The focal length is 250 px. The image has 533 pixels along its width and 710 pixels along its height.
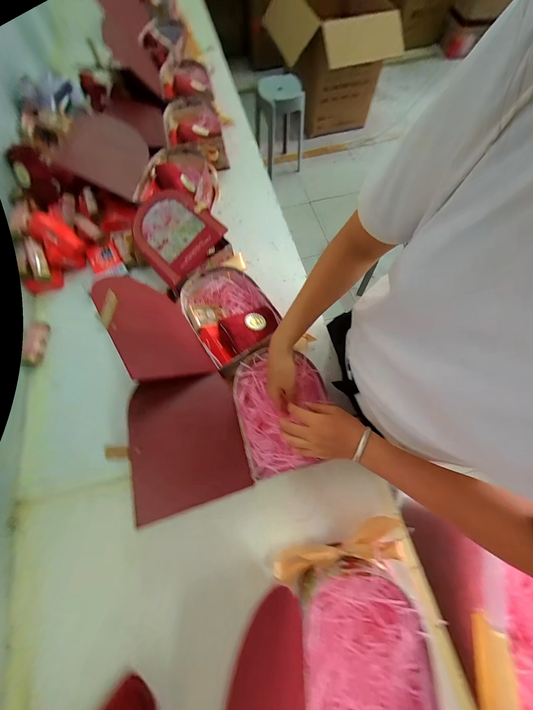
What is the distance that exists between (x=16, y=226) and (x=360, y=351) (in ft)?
2.771

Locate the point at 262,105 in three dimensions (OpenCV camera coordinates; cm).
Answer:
(-2.5, -149.5, 148.3)

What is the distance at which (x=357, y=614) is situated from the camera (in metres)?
0.378

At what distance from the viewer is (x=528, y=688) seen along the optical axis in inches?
15.11

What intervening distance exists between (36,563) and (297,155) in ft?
8.180

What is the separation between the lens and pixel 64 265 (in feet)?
2.091

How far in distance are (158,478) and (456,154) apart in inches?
18.43

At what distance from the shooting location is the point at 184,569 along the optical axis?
46.6cm

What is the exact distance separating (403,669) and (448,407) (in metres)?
0.410

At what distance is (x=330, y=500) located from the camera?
479 millimetres

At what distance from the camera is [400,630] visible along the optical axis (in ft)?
1.149

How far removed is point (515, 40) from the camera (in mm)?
139

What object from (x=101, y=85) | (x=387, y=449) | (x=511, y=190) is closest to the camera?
(x=511, y=190)

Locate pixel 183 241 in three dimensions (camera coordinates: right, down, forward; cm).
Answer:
(-18.7, -25.6, 56.0)

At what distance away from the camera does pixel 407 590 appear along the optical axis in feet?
1.361

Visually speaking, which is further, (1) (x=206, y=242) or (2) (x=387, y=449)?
(1) (x=206, y=242)

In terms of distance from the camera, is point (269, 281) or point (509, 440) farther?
point (269, 281)

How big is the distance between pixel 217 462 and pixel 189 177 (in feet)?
2.572

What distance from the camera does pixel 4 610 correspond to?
415 mm

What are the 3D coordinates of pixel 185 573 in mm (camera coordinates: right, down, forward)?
(-151, 409, 463)

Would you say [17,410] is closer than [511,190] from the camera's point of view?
No

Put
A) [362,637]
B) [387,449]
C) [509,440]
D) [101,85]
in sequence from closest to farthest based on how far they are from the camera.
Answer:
1. [509,440]
2. [387,449]
3. [362,637]
4. [101,85]

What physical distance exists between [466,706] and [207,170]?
1.199 meters
